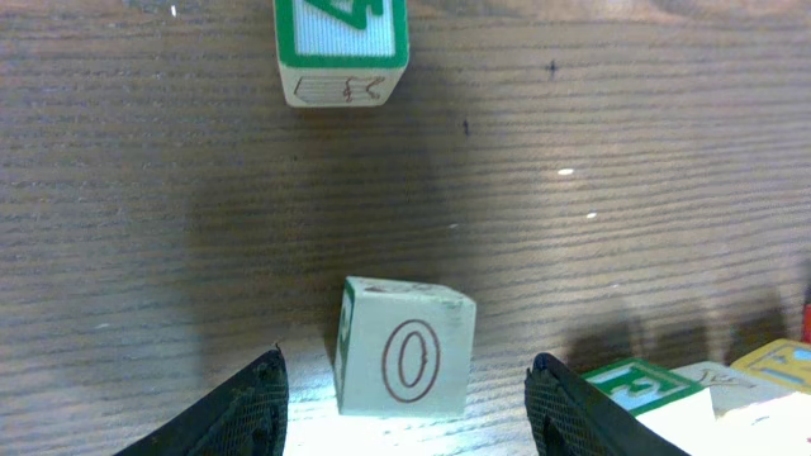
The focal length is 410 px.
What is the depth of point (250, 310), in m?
0.117
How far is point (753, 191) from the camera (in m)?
0.160
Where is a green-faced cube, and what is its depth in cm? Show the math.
Pixel: (342, 37)
Opposite edges: (278, 53), (408, 53)
Span in the image = 408 − 278 = 130 px
True span ≈ 3.0 cm
Distance = focal length × true span ÷ span in the image = 410 × 3.0 ÷ 130 = 9.5 cm
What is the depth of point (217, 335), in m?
0.115
